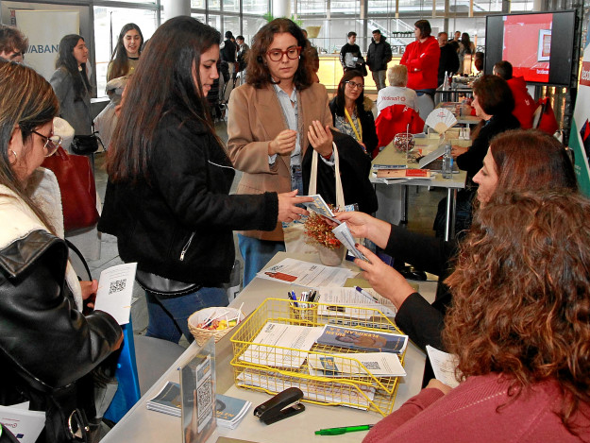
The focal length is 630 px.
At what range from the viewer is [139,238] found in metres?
2.06

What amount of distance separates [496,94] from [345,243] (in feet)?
10.7

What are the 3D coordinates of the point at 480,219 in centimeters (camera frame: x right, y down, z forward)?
(33, 0, 114)

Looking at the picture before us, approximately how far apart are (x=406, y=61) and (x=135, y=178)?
846cm

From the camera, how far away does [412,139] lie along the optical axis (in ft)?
18.0

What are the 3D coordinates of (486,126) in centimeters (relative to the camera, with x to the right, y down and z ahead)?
(142, -71, 474)

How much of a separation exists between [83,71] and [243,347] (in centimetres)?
574

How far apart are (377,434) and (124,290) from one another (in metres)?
0.80

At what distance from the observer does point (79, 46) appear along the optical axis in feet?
18.8

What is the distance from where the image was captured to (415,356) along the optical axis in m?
1.73

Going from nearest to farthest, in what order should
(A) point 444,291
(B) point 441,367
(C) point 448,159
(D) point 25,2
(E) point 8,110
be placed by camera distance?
(E) point 8,110 < (B) point 441,367 < (A) point 444,291 < (C) point 448,159 < (D) point 25,2

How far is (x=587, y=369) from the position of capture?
949mm

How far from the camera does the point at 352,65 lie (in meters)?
13.8

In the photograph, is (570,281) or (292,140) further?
(292,140)

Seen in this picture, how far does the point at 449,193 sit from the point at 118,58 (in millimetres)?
3254

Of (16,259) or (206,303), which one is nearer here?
(16,259)

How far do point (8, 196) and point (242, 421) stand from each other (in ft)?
2.32

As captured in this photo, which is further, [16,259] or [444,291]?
[444,291]

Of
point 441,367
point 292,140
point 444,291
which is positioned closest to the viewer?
point 441,367

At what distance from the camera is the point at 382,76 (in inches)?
600

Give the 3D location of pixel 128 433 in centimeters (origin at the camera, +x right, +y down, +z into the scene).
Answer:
(-38, 48, 141)

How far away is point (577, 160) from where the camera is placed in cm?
525

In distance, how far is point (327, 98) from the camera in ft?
10.4
